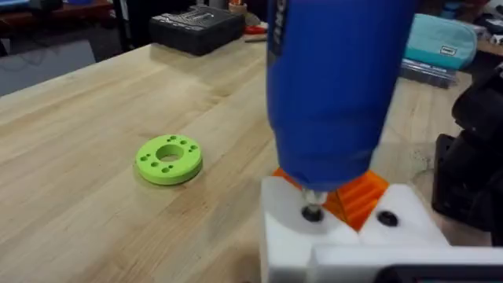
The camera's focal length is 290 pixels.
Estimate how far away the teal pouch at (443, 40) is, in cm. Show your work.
Real size ≈ 10.9 cm
Edges: (437, 65), (449, 19)
Size in the image = sqrt((449 - 437)^2 + (65 - 19)^2) = 48 px
Depth = focal length * real size / size in the image = 290 * 10.9 / 48 = 65.9 cm
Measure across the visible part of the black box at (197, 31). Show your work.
Real size ≈ 26.0 cm
Edges: (150, 31), (243, 31)
Size in the image = 243 - 150 = 93 px
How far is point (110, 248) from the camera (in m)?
0.303
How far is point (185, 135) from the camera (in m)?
0.466
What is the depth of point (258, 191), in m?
0.384
